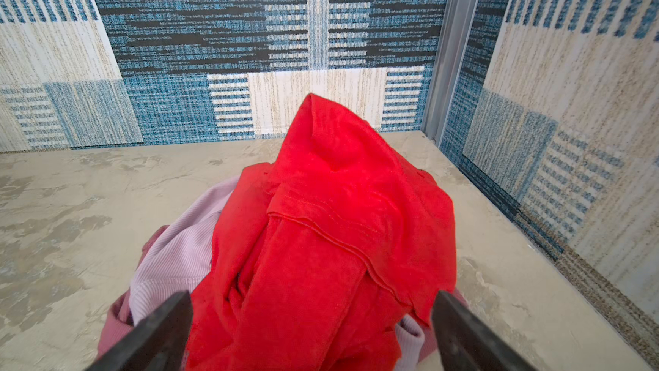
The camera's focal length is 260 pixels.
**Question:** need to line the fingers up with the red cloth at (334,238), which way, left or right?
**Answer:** right

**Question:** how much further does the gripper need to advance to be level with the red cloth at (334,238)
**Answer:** 4.4 cm

